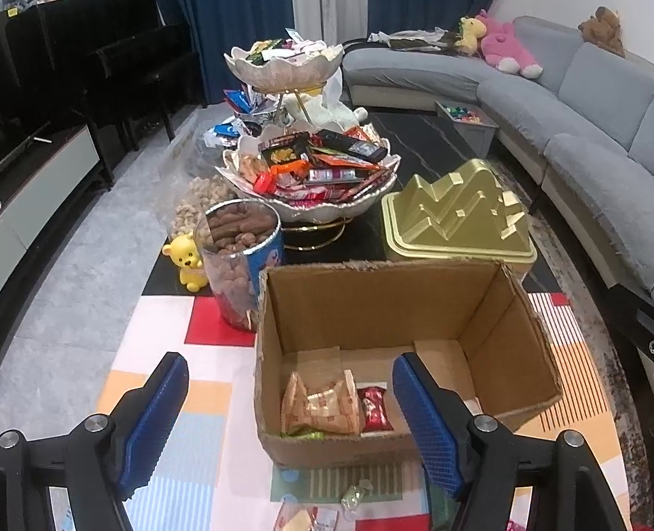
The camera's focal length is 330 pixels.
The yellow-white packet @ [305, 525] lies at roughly 24.7cm from the camera.
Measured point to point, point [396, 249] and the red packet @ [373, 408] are 17.8cm apart.
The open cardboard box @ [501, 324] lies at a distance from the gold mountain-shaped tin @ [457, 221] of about 12.8cm.
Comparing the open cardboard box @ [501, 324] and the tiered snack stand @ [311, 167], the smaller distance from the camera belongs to the open cardboard box.
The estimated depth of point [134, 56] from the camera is 128.2cm.
